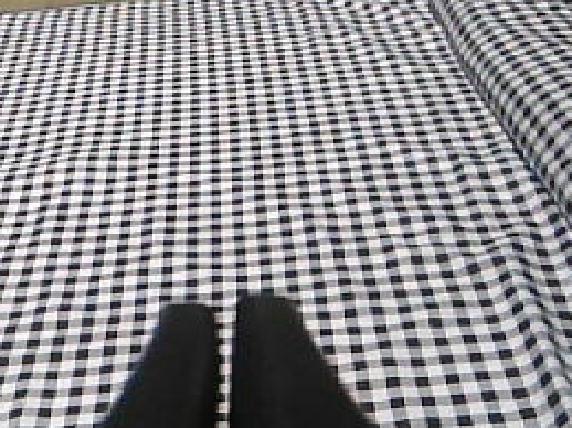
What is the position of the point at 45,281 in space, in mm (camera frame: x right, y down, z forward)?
(-204, 57, 928)

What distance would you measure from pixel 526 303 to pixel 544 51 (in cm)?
33.8

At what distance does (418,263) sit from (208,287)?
17.0 centimetres

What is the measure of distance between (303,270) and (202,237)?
0.352 feet

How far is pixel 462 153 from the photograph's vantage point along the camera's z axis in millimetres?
1039

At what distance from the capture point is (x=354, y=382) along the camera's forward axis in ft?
2.57

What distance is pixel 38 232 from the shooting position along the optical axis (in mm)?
995

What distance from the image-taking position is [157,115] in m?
1.17

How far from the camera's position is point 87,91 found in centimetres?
124.2

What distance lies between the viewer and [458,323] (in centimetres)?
83.2

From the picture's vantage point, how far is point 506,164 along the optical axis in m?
1.01

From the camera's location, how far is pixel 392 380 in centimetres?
78.7

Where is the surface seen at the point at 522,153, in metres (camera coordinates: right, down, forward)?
(0.214, -0.056, 1.015)

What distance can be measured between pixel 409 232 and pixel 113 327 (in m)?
0.26

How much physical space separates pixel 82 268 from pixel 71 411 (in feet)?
0.58

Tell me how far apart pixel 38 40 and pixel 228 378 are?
1.33m

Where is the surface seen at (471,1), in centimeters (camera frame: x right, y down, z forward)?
(20.7, -23.8, 122.4)

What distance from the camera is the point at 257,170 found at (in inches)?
41.30
